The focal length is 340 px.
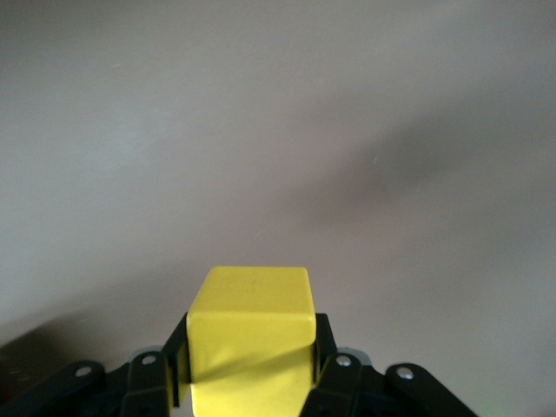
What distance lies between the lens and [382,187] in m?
0.422

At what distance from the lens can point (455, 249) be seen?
451mm

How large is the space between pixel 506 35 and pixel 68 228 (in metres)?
0.571

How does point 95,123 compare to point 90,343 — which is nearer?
point 95,123

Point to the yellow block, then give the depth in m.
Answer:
(252, 334), 0.122 m

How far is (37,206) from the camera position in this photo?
1.366 ft

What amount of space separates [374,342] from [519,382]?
250 mm

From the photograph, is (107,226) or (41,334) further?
(41,334)

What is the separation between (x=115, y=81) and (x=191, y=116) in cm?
9.2

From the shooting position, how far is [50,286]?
44.9cm

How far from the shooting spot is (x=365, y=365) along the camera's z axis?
0.120 m

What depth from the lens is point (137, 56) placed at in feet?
1.211

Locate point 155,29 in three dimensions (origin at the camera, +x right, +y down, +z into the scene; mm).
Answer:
(-136, -195, 362)

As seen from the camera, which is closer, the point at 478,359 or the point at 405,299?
the point at 405,299

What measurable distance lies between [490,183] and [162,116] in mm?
413

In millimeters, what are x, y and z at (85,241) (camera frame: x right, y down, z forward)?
(-252, 42, 432)

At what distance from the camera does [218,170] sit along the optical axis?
410mm

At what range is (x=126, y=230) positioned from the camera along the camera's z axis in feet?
1.408
